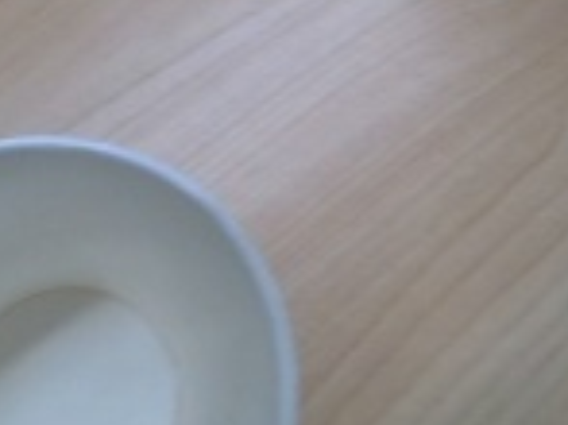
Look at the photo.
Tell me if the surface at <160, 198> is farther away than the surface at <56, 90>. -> no
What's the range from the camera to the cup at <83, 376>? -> 206 mm
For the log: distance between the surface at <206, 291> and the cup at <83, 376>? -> 75 mm
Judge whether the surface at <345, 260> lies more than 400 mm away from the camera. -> no
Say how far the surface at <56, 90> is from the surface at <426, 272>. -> 111 mm
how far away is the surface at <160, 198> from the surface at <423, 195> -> 116 mm
